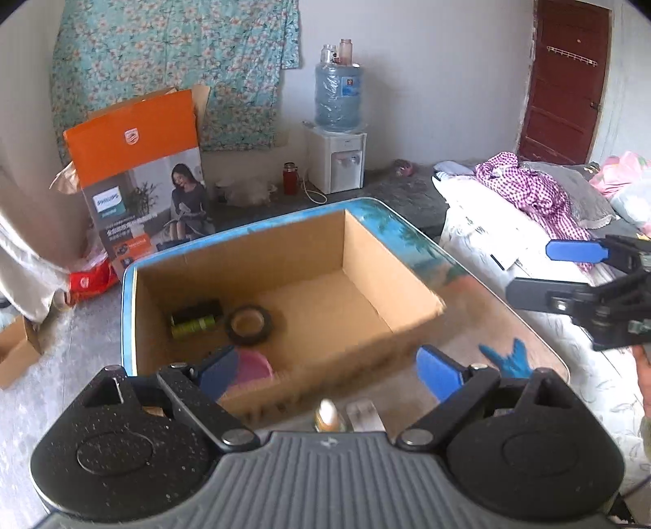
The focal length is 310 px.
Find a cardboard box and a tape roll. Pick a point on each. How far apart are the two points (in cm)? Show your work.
Cardboard box: pixel (349, 311), depth ≈ 44.1 cm
Tape roll: pixel (249, 326), depth ≈ 40.9 cm
Gap in the image plane ≈ 14.1 cm
Depth gap = 44.1 - 40.9 = 3.2 cm
Distance = √(gap in the image plane² + depth gap²) = √(14.1² + 3.2²) = 14.5 cm
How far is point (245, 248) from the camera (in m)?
0.41
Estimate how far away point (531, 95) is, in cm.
206.1
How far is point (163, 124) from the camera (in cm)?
78.1
